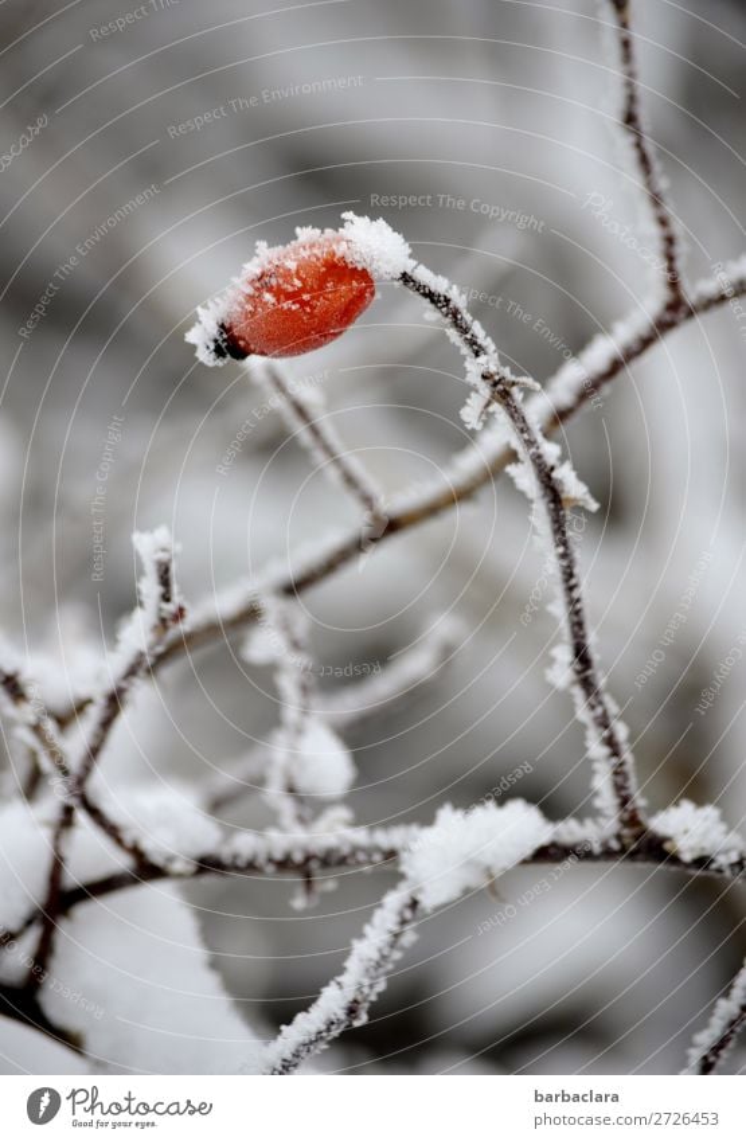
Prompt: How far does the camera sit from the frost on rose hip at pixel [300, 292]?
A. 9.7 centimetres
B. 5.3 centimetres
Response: A.

